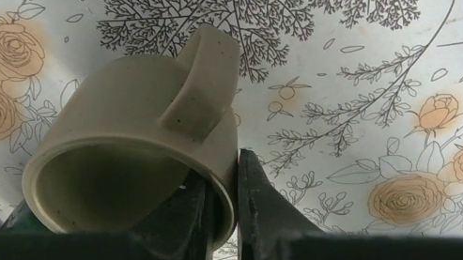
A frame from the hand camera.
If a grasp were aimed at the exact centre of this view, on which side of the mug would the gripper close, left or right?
Right.
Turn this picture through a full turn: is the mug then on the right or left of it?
Left.
